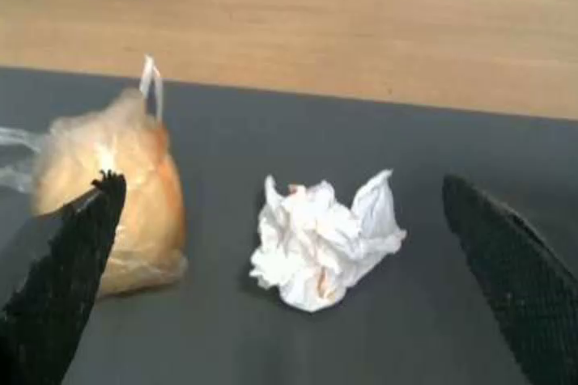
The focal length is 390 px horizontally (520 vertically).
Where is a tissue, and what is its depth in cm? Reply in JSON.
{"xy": [320, 245], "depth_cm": 20.8}
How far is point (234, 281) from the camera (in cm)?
22.5
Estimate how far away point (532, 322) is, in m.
0.089
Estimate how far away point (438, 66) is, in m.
0.420
